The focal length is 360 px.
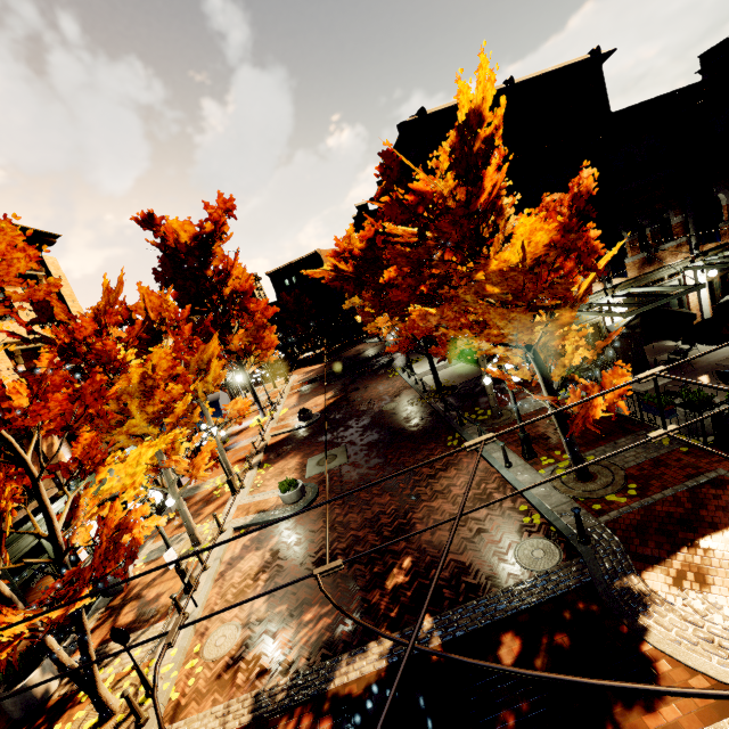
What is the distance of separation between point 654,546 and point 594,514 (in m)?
1.38

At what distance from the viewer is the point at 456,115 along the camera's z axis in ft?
64.6

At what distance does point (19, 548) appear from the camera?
10.9m

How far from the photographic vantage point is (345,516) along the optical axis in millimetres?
12609

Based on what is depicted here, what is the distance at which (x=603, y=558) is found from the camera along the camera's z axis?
25.2 feet

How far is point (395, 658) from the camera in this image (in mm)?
7316

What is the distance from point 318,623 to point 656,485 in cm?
894

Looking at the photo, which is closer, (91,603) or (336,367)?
(91,603)

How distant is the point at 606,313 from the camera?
12922 millimetres

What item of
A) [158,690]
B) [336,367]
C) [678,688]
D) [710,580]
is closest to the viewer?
[678,688]

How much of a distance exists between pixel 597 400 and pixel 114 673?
13392mm

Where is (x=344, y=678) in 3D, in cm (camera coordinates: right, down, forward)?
(-40, 629, 731)

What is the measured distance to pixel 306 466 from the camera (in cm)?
1769

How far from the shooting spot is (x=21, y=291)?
14.4 m

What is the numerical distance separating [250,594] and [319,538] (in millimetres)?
2496

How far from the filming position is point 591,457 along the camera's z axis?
10.8 m

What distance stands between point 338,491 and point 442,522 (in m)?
12.1

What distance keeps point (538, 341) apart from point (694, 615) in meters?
5.52

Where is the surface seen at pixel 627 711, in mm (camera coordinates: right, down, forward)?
(3877, 5122, 5383)

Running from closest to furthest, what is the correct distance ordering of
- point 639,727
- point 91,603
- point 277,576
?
point 639,727
point 277,576
point 91,603

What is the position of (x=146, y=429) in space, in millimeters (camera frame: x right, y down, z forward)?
(-7448, 2236, 12445)

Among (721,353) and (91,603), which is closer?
(91,603)

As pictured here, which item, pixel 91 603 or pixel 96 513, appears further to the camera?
pixel 91 603
